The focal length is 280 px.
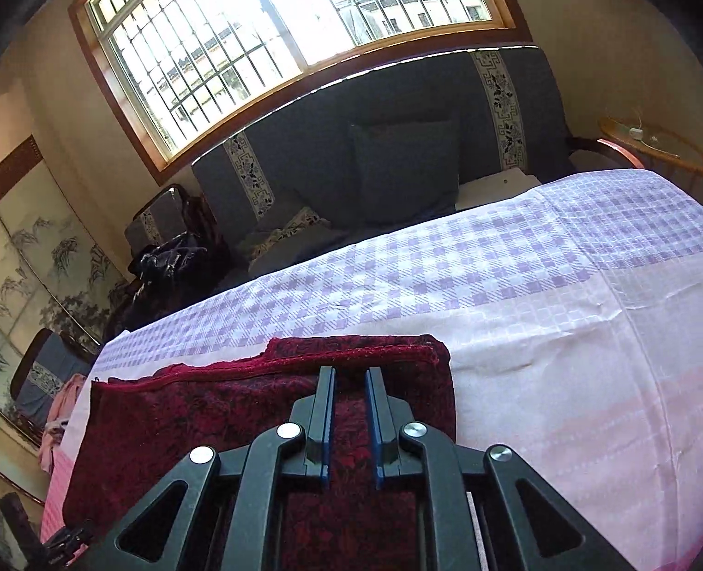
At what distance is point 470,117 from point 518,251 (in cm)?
82.6

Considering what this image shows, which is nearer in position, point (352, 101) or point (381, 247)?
point (381, 247)

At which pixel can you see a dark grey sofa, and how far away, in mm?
(310, 135), 939 mm

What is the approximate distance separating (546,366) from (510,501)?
15.0 centimetres

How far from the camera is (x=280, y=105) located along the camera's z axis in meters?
1.010

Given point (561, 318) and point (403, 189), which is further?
point (403, 189)

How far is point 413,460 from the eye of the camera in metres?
0.064

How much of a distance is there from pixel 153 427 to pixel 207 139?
136.4cm

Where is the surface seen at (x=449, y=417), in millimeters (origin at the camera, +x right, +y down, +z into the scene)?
(53, 71, 135)

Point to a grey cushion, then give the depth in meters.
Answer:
(405, 169), 0.862 meters

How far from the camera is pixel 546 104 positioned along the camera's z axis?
691 mm

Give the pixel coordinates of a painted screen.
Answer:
(40, 262)

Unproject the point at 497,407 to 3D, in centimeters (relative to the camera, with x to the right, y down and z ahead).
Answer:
(9.4, 7.6, 15.2)

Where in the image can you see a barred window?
(238,40)

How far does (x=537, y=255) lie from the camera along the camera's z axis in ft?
0.738

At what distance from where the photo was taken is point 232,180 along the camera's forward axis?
1.088m

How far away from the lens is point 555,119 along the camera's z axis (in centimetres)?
71.1

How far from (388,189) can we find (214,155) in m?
0.768

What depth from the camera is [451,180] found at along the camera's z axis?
2.841 feet

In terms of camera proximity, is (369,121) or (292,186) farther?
(292,186)

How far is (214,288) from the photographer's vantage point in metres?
1.082
